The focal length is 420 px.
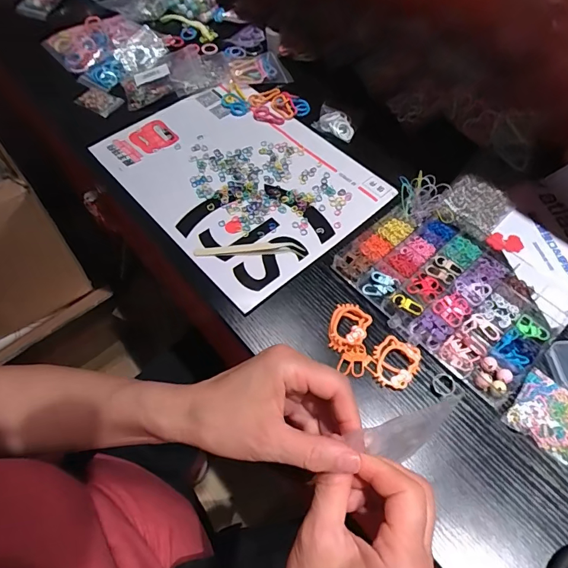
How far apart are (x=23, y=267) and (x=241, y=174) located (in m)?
0.653

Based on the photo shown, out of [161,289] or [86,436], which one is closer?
[86,436]

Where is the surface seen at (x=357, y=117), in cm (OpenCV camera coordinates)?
(10.5, -23.8, 59.5)

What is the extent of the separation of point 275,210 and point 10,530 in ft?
1.225

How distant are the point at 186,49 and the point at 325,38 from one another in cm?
21.5

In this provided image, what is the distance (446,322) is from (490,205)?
163mm

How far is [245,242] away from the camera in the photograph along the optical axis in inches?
18.56

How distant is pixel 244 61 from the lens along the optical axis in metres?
0.629

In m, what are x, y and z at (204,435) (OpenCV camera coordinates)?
(-0.052, 0.099, 0.271)

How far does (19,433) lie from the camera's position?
1.097 feet

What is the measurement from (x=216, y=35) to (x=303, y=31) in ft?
0.501

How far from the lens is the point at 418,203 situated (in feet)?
1.563

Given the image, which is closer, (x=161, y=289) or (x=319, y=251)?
(x=319, y=251)

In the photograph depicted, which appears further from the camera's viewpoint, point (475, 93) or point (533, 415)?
point (475, 93)

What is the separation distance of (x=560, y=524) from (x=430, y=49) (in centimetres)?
58.3

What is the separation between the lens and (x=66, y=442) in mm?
337

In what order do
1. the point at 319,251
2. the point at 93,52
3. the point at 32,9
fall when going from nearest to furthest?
the point at 319,251, the point at 93,52, the point at 32,9

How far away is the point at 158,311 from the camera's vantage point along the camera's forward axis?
3.144 feet

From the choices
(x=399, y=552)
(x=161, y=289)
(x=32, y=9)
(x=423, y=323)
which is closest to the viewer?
(x=399, y=552)

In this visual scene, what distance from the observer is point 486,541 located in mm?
329

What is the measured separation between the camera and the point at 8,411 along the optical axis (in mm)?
337

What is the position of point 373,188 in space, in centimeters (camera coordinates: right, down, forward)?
(10.8, -11.5, 50.5)

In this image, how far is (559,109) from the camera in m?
0.495
